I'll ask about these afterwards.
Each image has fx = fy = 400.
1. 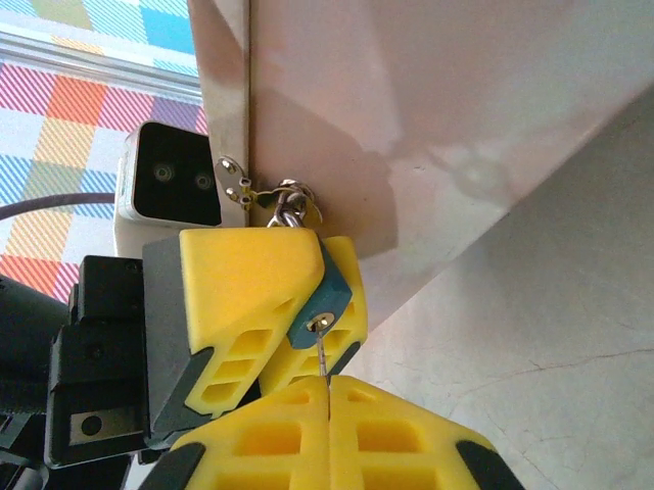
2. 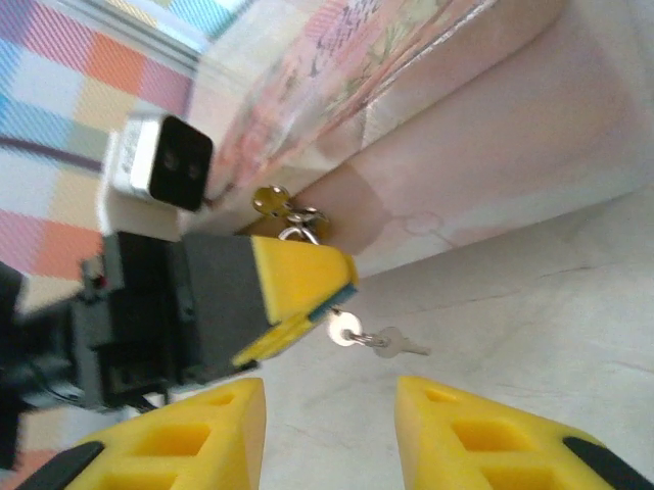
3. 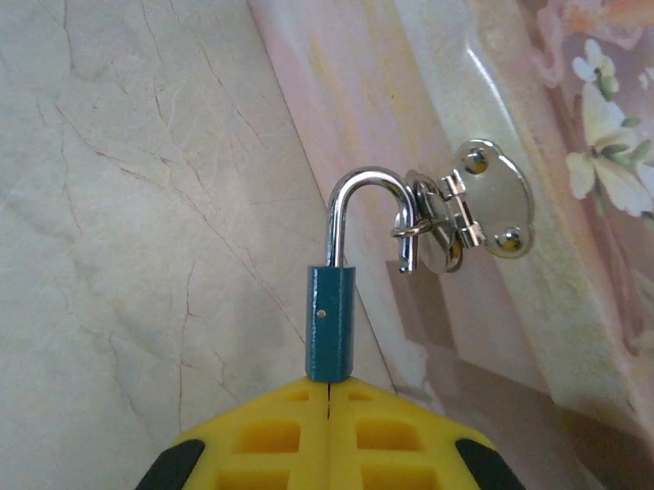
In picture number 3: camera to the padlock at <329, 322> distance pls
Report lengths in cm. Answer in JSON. {"result_cm": 8.6}
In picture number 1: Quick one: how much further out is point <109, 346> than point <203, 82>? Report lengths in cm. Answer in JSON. {"result_cm": 3.8}
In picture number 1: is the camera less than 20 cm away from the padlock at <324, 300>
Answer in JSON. {"result": true}
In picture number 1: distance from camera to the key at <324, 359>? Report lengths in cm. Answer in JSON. {"result_cm": 11.5}
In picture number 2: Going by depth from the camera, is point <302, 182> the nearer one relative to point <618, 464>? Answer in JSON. {"result": false}
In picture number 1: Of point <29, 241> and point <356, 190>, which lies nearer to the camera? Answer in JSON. {"result": "point <356, 190>"}
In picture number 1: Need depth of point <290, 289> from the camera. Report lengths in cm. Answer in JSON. {"result_cm": 9.8}
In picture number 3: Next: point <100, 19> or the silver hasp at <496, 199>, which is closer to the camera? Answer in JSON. {"result": "silver hasp at <496, 199>"}
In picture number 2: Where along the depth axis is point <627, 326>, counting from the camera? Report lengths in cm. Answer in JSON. {"result_cm": 18.0}
